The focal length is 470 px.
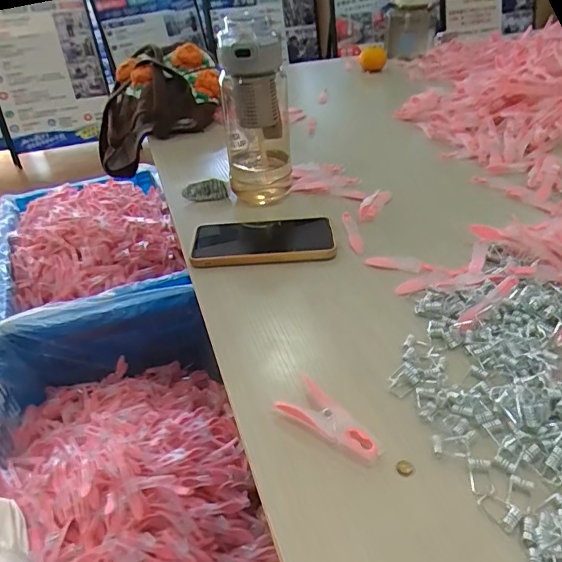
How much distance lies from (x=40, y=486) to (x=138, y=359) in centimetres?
36.2

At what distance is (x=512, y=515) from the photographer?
278 millimetres

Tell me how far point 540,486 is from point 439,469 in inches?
2.35

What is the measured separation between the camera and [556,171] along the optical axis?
1.958 ft

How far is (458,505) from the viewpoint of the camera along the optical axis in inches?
11.44

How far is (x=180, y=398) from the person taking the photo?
90.2 cm

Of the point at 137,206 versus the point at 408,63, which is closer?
the point at 408,63

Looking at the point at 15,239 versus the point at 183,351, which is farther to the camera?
the point at 15,239

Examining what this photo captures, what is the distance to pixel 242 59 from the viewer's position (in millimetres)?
493

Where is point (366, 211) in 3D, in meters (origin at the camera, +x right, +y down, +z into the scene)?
(0.102, -0.083, 0.563)

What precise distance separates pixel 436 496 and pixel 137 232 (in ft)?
3.489

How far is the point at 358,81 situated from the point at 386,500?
1043 mm

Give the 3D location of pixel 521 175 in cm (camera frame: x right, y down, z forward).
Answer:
(31.2, -13.6, 61.2)

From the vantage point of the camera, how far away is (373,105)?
3.822ft

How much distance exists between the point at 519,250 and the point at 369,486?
0.987 ft

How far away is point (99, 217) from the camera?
1.167 m

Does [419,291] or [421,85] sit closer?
[419,291]

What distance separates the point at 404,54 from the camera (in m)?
1.182

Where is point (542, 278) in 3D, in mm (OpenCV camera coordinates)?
(243, -3, 438)

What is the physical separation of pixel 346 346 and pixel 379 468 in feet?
0.859

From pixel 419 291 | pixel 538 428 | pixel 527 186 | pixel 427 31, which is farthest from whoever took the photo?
pixel 427 31

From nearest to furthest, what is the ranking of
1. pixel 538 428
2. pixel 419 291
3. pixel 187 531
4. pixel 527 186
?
pixel 538 428 < pixel 419 291 < pixel 527 186 < pixel 187 531

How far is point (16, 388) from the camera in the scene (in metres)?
0.957
